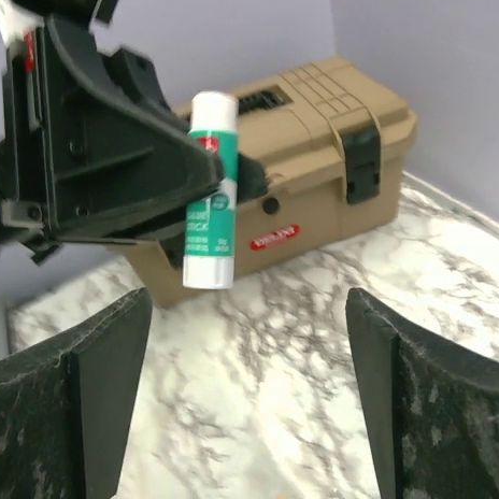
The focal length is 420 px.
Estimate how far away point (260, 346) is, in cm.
57.8
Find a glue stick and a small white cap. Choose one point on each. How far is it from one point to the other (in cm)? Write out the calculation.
Glue stick: pixel (211, 216), depth ≈ 15.8 cm
Small white cap: pixel (213, 109), depth ≈ 15.7 cm
Offset in the image plane ≈ 4.0 cm
Depth offset = 15.8 - 15.7 = 0.1 cm
Straight-line distance = √(offset in the image plane² + depth offset²) = √(4.0² + 0.1²) = 4.0 cm
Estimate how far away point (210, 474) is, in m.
0.470
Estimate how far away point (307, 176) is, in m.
0.541
